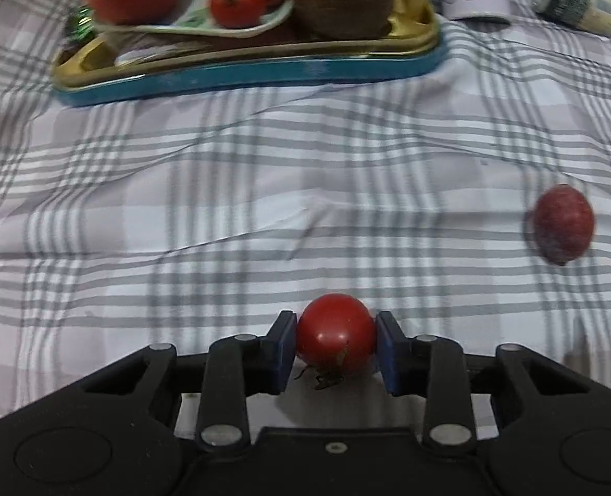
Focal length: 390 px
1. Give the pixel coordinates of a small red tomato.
x=335, y=338
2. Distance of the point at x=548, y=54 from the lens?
Around 248 mm
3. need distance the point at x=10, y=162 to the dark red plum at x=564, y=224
Around 371 mm
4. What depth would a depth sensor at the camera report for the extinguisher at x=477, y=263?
No extinguisher in view
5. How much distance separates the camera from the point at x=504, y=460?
Around 50 mm
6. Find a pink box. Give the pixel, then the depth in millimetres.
No pink box visible
